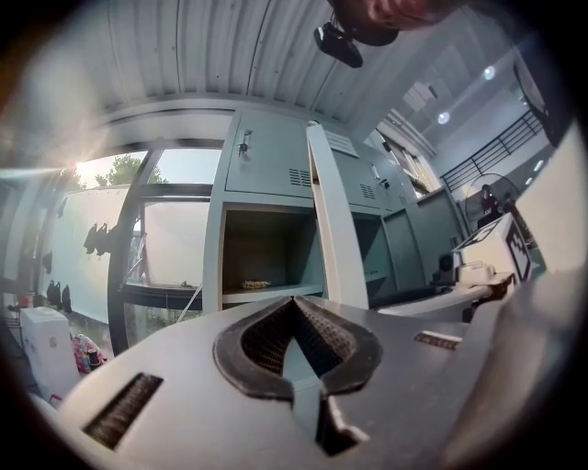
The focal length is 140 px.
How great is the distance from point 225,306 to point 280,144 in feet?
1.649

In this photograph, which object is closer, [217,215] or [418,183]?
[217,215]

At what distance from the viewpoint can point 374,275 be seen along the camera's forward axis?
1.587 ft

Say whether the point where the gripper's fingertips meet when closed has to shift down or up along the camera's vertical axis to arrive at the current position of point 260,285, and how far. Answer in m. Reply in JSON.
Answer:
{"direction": "down", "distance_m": 0.129}

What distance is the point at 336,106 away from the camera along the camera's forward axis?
4.066 ft

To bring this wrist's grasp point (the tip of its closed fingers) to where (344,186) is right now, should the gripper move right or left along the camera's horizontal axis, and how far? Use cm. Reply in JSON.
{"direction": "right", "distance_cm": 17.5}

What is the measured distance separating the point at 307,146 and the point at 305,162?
9.5 cm

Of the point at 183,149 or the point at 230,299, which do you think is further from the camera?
the point at 183,149

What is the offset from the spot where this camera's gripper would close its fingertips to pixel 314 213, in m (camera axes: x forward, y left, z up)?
(0.290, -0.056, 0.105)

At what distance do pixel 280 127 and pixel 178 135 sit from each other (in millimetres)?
1388

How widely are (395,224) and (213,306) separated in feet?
1.924

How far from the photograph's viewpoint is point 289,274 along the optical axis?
63.1 centimetres

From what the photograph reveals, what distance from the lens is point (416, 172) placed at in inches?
133.50

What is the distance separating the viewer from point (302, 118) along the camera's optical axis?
123.0 cm

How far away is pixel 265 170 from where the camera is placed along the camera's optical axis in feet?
1.215

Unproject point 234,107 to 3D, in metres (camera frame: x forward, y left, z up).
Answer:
(1.001, 0.552, 1.177)

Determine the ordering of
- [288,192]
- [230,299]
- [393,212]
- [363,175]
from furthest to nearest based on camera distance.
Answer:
1. [363,175]
2. [393,212]
3. [288,192]
4. [230,299]

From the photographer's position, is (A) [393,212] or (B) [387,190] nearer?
(A) [393,212]

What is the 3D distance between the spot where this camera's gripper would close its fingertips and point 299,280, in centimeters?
44.2

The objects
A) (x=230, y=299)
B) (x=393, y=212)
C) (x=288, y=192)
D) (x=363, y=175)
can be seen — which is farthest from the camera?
(x=363, y=175)

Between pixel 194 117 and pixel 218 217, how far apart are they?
1.426m

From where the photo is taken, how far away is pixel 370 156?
631 millimetres

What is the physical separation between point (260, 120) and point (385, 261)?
2.384 feet

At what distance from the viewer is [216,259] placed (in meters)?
0.255

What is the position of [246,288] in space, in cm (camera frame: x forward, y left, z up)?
(40.5, 14.5, -18.2)

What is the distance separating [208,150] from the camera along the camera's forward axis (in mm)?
1218

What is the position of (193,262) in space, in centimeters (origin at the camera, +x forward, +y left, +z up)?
(95.6, 79.4, -25.7)
